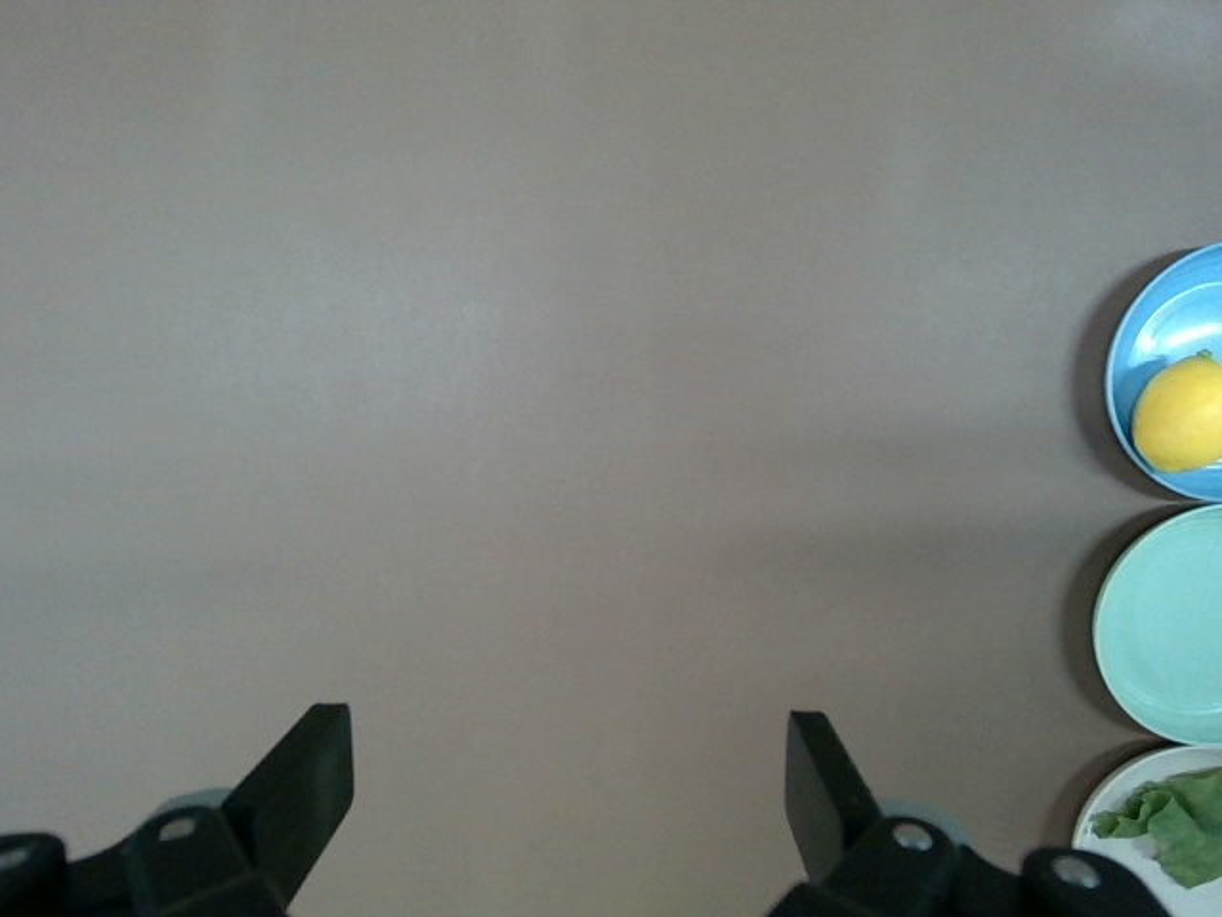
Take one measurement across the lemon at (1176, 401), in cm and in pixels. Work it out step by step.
Real span ≈ 8.0 cm
Edges: (1176, 363), (1176, 472)
Span in the image = 472 - 363 = 109 px
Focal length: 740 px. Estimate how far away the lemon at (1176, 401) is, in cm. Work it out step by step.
Distance from the camera = focal length * real span / span in the image = 740 * 8.0 / 109 = 54.3 cm
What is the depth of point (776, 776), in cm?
62.5
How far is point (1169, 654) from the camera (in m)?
0.593
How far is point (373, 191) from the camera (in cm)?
57.4
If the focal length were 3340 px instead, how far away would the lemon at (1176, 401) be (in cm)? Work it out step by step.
Distance from the camera = focal length * real span / span in the image = 3340 * 8.0 / 109 = 245.1 cm
